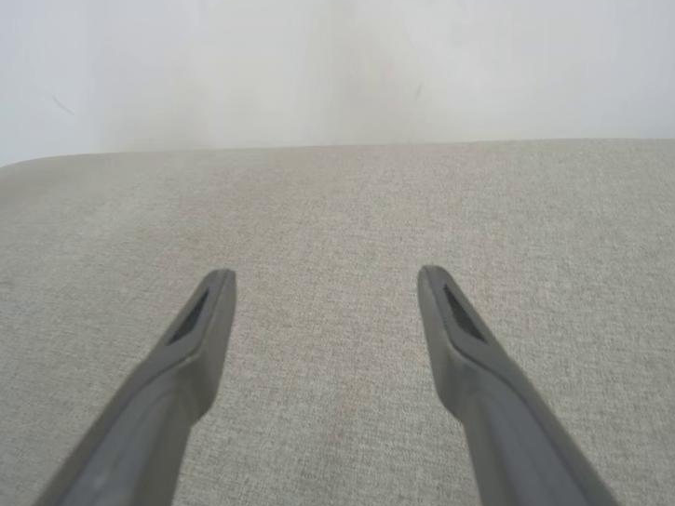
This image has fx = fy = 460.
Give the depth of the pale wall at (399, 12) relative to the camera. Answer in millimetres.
535 mm.
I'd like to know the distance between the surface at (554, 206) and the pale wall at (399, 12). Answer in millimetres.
361 mm.
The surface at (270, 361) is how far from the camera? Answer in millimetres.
215 mm.
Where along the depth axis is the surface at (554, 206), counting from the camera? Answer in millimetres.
283 mm.
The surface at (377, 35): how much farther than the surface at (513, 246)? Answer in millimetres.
300 mm.
